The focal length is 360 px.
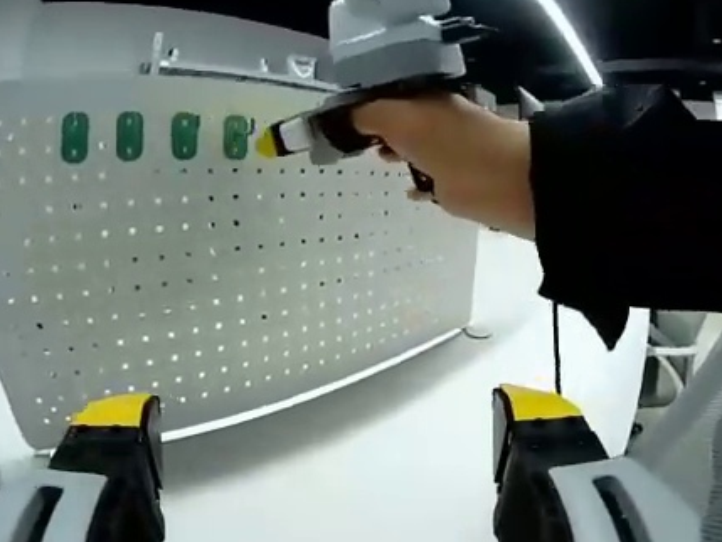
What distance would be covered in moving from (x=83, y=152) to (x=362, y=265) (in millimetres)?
342

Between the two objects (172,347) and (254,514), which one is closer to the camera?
(254,514)

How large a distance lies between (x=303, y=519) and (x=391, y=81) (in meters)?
0.33

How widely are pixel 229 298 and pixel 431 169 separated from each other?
0.24m

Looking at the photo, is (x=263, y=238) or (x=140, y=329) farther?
(x=263, y=238)

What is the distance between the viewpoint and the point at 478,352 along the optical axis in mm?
570

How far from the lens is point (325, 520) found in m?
0.25

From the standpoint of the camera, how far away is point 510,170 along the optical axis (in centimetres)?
16.5

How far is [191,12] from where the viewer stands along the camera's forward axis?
85.57 inches

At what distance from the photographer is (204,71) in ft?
6.32

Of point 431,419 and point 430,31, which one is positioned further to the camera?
point 431,419

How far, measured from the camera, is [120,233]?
0.26 m

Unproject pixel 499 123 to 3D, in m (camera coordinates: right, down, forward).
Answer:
(0.075, -0.075, 0.167)

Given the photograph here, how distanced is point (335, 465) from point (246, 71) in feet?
8.31

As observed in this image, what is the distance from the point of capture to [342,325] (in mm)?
452

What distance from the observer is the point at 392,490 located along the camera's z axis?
0.950 feet

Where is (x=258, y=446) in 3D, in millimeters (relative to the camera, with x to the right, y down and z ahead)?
(-104, 193, 341)

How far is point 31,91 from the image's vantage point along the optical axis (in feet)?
0.56

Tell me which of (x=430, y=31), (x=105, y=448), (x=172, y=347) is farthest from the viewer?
(x=172, y=347)

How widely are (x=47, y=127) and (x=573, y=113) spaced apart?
36.9 centimetres

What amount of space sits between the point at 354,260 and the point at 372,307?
7.8 centimetres

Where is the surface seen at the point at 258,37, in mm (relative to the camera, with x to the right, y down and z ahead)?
(-901, -2113, 2647)

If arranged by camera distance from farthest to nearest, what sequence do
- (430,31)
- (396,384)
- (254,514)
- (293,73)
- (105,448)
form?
(293,73) → (396,384) → (254,514) → (430,31) → (105,448)
